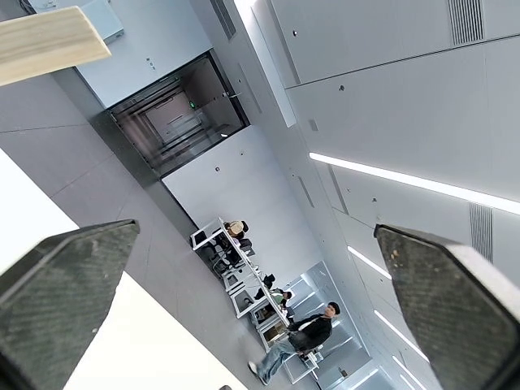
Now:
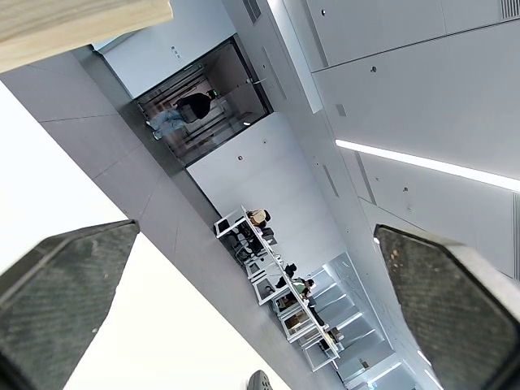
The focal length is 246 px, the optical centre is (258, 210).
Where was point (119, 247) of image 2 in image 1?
on the gripper
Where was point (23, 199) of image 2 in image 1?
out of view
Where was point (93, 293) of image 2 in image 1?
on the gripper
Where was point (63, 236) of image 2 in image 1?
on the gripper
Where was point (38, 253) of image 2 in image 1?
on the gripper
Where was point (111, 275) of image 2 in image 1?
on the gripper
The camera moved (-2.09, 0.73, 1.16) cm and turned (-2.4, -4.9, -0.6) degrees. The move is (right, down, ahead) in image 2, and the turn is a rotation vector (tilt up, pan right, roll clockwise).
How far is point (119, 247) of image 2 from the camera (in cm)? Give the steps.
In image 1: it moves with the camera, so can't triangulate
Depth by eye ≈ 8.3 cm
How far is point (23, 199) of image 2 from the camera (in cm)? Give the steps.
In image 1: out of view, so can't triangulate
Depth by eye ≈ 26.6 cm
